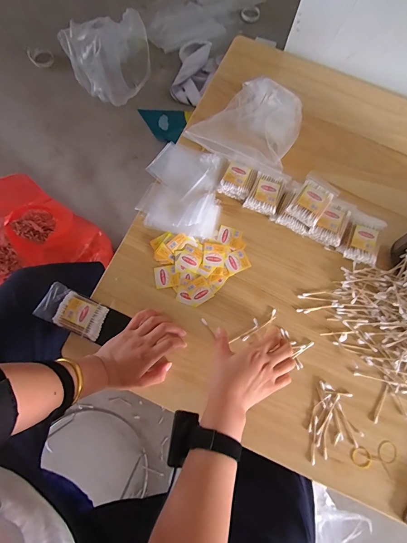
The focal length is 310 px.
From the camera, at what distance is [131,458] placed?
92.0 centimetres

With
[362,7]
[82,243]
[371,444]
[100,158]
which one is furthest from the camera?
[100,158]

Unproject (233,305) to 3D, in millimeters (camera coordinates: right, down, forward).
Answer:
(53, 61, 544)

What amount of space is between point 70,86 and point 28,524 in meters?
1.385

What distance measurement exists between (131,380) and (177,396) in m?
0.083

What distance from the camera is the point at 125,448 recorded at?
0.932 meters

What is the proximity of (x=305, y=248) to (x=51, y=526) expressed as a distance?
1.831 feet

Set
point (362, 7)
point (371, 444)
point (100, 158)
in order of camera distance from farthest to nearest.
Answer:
1. point (100, 158)
2. point (362, 7)
3. point (371, 444)

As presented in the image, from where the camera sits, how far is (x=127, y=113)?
123.8cm

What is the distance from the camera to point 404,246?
552mm

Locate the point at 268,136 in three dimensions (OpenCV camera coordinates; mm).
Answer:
(110, -230, 523)

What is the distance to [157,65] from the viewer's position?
4.265 ft

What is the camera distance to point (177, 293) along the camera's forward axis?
21.57 inches

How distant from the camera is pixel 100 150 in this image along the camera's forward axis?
1.223m

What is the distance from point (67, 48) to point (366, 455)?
1511 mm

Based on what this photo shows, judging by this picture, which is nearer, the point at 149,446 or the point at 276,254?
the point at 276,254

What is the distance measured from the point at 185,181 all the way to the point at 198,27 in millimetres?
1191

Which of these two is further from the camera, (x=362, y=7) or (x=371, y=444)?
(x=362, y=7)

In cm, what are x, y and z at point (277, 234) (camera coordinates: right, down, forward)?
(14.2, -7.2, 58.8)

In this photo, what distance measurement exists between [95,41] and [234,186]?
89.0cm

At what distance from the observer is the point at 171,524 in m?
0.324

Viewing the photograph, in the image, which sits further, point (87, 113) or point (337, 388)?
point (87, 113)

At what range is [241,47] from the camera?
67.5cm
